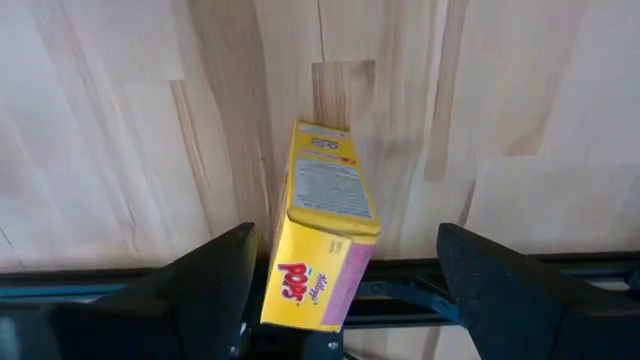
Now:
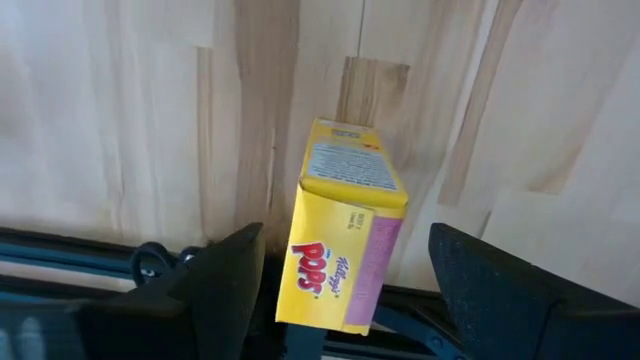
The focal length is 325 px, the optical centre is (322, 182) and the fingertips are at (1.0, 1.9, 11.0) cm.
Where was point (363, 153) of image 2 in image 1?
[342, 171]
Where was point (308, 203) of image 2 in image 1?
[294, 232]
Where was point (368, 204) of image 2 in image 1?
[346, 233]
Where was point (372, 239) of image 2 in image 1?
[348, 261]
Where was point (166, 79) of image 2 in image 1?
[147, 115]
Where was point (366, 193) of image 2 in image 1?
[345, 223]
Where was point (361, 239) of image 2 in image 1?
[339, 261]
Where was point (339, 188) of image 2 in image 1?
[322, 218]
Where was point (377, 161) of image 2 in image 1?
[355, 181]
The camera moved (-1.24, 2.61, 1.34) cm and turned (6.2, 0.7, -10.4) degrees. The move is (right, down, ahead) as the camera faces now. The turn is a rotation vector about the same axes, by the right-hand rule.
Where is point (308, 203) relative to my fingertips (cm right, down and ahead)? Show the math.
Same point in image 1: (294, 232)
Lens distortion: small
Without the rotation = (294, 232) rotated by (-6.2, -0.7, 10.4) degrees = (277, 262)
Disparity in y = 262 - 203 = 59 px
Pixels from centre = 262 - 182 = 80 px
Depth = (focal length * move down - pixels from centre * move ahead) / disparity = (325 * 2.61 - 80 * 1.34) / 59 = (848.25 - 107.2) / 59 = 741.05 / 59 = 12.6 cm
Right of the camera = (x - centre x) * depth / focal length = (308 - 322) * 12.6 / 325 = -0.5 cm
Down from the camera = (y - centre y) * depth / focal length = (203 - 182) * 12.6 / 325 = 0.8 cm
Offset = (right, down, depth) - fingertips = (-0.5, 0.8, 12.6) - (1.0, 1.9, 11.0) = (-1.5, -1.1, 1.6) cm
If I closed now, would that point be between the fingertips? no
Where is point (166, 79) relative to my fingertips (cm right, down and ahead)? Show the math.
Same point in image 1: (147, 115)
Lens distortion: small
Without the rotation = (147, 115) rotated by (-6.2, -0.7, 10.4) degrees = (157, 120)
Disparity in y = 120 - 79 = 41 px
Pixels from centre = 120 - 182 = -62 px
Depth = (focal length * move down - pixels from centre * move ahead) / disparity = (325 * 2.61 - (-62) * 1.34) / 41 = (848.25 - (-83.08)) / 41 = 931.33 / 41 = 22.7 cm
Right of the camera = (x - centre x) * depth / focal length = (166 - 322) * 22.7 / 325 = -10.9 cm
Down from the camera = (y - centre y) * depth / focal length = (79 - 182) * 22.7 / 325 = -7.2 cm
Offset = (right, down, depth) - fingertips = (-10.9, -7.2, 22.7) - (1.0, 1.9, 11.0) = (-11.9, -9.1, 11.7) cm
If I closed now, would that point be between the fingertips? no
